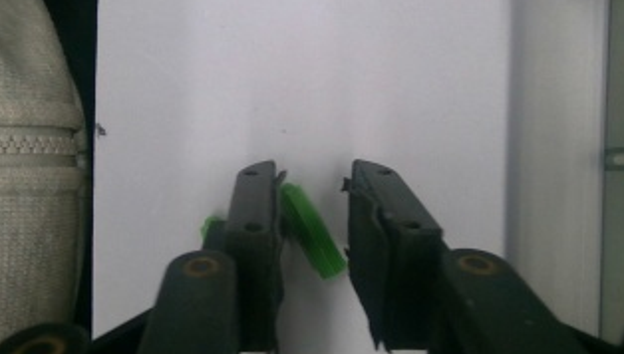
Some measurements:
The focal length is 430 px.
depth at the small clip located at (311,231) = 9.3cm
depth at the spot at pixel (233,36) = 11.0cm
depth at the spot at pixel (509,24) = 11.4cm
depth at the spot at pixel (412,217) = 7.5cm
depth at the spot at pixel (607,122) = 11.5cm
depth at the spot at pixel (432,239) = 7.2cm
